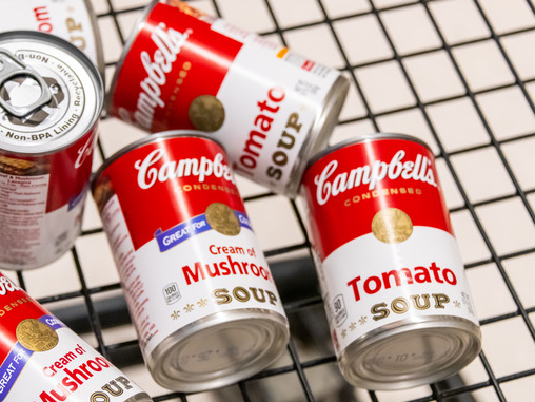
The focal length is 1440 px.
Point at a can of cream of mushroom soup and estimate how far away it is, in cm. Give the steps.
Pixel: (189, 262)
Edge pixels: (146, 139), (231, 382)
Size in the image = √((231 − 146)² + (382 − 139)²) = 257 px
True size ≈ 11.0 cm
Depth = focal length × true size / size in the image = 1440 × 11.0 / 257 = 61.6 cm
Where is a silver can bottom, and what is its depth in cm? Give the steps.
Pixel: (411, 352)
Edge pixels: (340, 369), (480, 337)
Size in the image = √((480 − 340)² + (369 − 337)²) = 144 px
True size ≈ 6.3 cm
Depth = focal length × true size / size in the image = 1440 × 6.3 / 144 = 63.0 cm
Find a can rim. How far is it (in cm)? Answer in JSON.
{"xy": [42, 40], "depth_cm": 62.5}
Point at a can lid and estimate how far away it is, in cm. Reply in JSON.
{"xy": [26, 93], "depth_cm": 61.0}
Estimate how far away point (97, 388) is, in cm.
58.6
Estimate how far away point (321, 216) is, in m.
0.63
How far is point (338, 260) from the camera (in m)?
0.62
